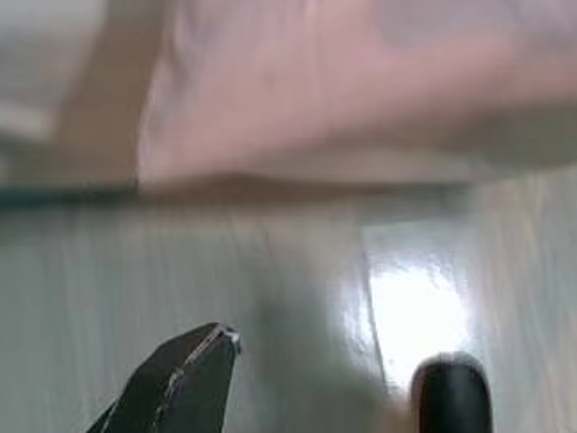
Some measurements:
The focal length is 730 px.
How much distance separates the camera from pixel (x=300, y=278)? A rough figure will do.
Roughly 69 centimeters.
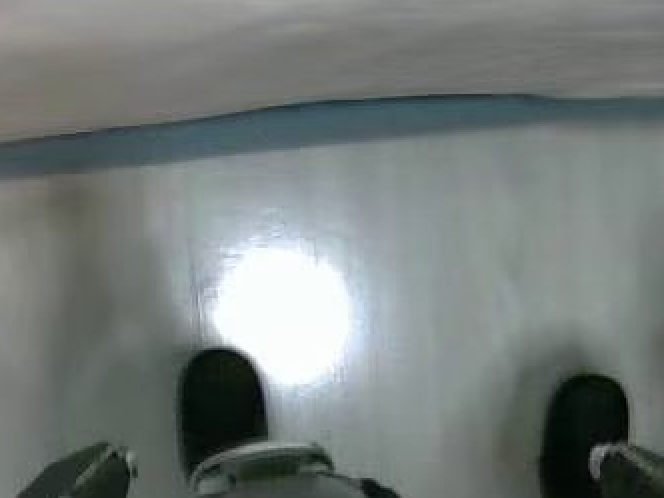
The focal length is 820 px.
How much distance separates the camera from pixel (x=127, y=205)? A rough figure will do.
Roughly 63 centimeters.
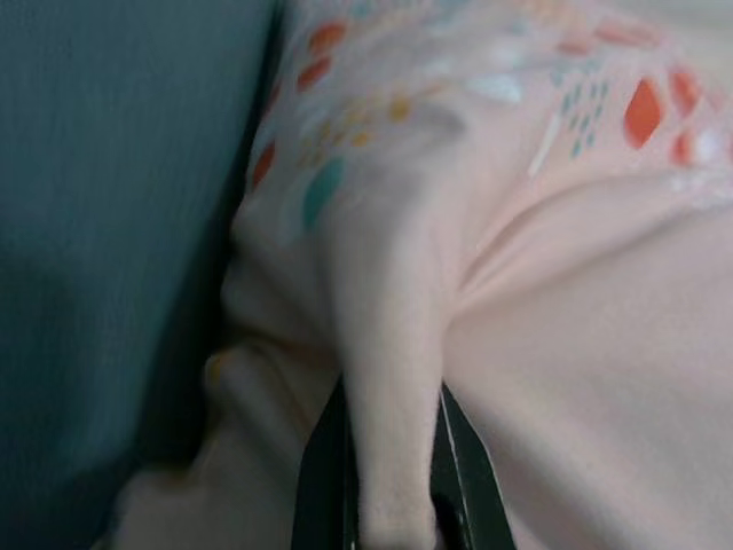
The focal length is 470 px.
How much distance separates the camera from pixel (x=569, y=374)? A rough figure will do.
Roughly 11 centimeters.
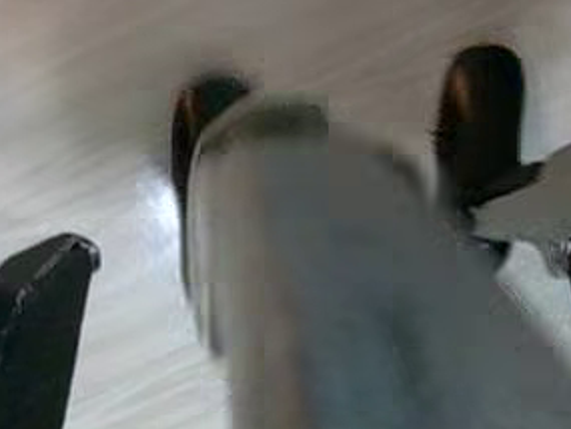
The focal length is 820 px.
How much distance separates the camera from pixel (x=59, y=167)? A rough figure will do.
Roughly 62 centimeters.
